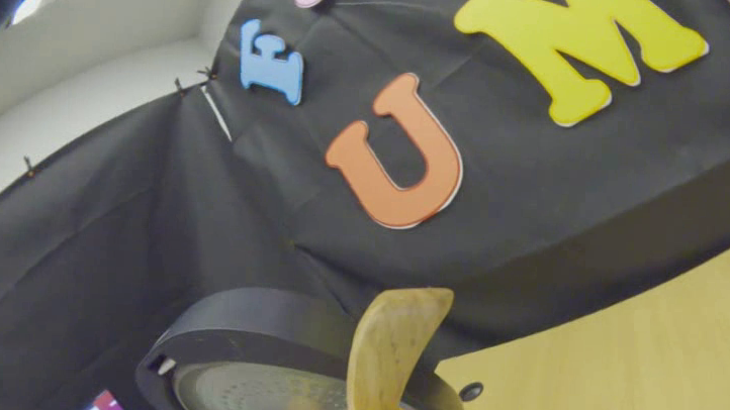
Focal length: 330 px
How much distance separates the camera from the point at column 545, row 263? In inches, please. Number only. 22.8
Which of the point at column 115, row 171 and the point at column 492, row 202 is at the front, depth-wise? point at column 492, row 202
What's the range from the camera to the point at column 110, row 219? In inches, please. Number only. 31.7
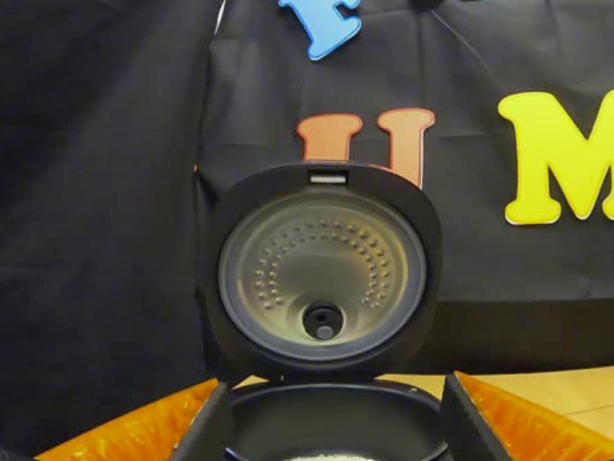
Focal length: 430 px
How much distance separates the camera from the point at column 498, row 165? In inches, please. Number only. 29.3
Which of the point at column 51, row 51 and the point at column 244, row 264 is at the front, depth-wise? point at column 244, row 264
What's the range from the camera to the point at column 560, row 79? In inches, please. Number only. 26.2
